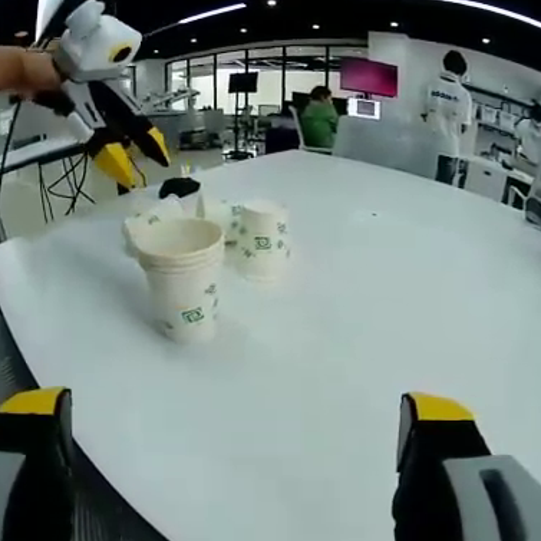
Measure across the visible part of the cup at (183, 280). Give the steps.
True size ≈ 11.1 cm
Edges: (175, 220), (192, 342)
Size in the image = √((192 - 175)² + (342 - 220)²) = 123 px
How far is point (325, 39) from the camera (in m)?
4.310
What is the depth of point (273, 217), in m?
0.336
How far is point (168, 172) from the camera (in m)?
3.809
